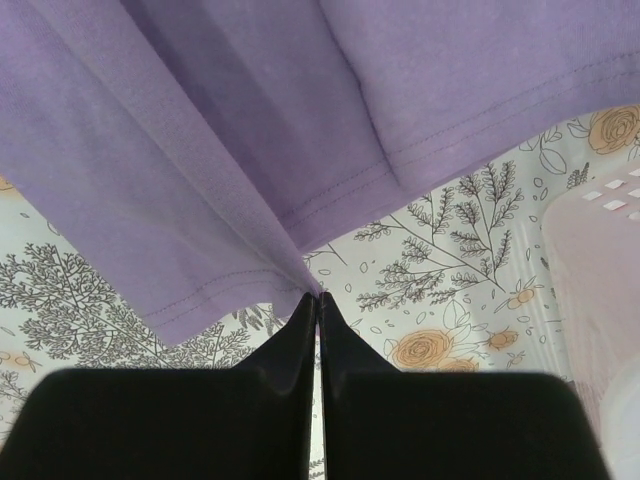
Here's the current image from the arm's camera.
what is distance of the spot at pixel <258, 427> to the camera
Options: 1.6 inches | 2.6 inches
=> 1.6 inches
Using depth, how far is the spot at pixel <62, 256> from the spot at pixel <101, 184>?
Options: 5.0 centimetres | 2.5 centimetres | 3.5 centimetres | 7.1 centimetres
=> 5.0 centimetres
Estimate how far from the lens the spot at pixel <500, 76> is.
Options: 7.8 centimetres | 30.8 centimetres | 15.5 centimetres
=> 15.5 centimetres
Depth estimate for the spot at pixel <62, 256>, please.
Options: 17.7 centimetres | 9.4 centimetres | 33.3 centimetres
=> 17.7 centimetres
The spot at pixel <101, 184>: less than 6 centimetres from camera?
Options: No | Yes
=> No
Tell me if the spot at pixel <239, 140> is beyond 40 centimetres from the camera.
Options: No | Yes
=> No
